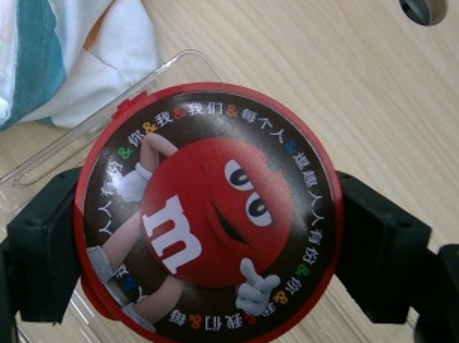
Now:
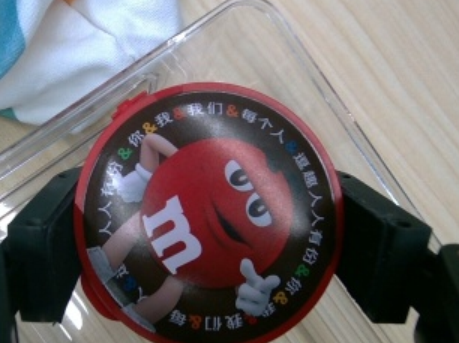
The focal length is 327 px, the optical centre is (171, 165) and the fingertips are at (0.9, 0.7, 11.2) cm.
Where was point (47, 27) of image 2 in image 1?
[75, 65]
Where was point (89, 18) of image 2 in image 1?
[100, 59]
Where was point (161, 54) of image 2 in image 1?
[148, 80]
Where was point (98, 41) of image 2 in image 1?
[107, 73]
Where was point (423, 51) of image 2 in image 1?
[327, 72]
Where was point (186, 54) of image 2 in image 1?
[164, 79]
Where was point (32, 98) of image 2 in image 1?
[65, 109]
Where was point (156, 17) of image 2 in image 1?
[143, 57]
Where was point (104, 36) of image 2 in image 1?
[110, 70]
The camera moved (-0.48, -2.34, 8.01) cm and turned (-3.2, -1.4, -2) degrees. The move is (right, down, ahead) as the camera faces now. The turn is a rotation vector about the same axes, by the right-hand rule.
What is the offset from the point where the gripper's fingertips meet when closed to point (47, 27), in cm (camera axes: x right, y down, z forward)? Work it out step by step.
Same point in image 1: (75, 65)
Lens distortion: small
With the camera's turn undone = (75, 65) rotated by (3.2, 1.4, 2) degrees = (86, 42)
Shift in x = 86 - 47 = 39 px
Pixels from centre = 86 - 171 = -85 px
Depth = (focal length * move right - pixels from centre * move ahead) / shift = (327 * (-0.48) - (-85) * 8.01) / 39 = (-156.96 - (-680.85)) / 39 = 523.89 / 39 = 13.4 cm
Right of the camera = (x - centre x) * depth / focal length = (47 - 171) * 13.4 / 327 = -5.1 cm
Down from the camera = (y - centre y) * depth / focal length = (27 - 165) * 13.4 / 327 = -5.7 cm
From the fingertips = (right, down, depth) - fingertips = (-5.1, -5.7, 13.4) - (0.9, 0.7, 11.2) = (-6.0, -6.4, 2.2) cm
If I closed now, would that point be between the fingertips? no
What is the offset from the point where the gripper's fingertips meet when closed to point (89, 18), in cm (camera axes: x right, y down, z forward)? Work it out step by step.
Same point in image 1: (100, 59)
Lens distortion: small
With the camera's turn undone = (100, 59) rotated by (3.2, 1.4, 2) degrees = (111, 37)
Shift in x = 111 - 89 = 22 px
Pixels from centre = 111 - 171 = -60 px
Depth = (focal length * move right - pixels from centre * move ahead) / shift = (327 * (-0.48) - (-60) * 8.01) / 22 = (-156.96 - (-480.6)) / 22 = 323.64 / 22 = 14.7 cm
Right of the camera = (x - centre x) * depth / focal length = (89 - 171) * 14.7 / 327 = -3.7 cm
Down from the camera = (y - centre y) * depth / focal length = (18 - 165) * 14.7 / 327 = -6.6 cm
From the fingertips = (right, down, depth) - fingertips = (-3.7, -6.6, 14.7) - (0.9, 0.7, 11.2) = (-4.6, -7.3, 3.5) cm
If I closed now, would that point be between the fingertips? no
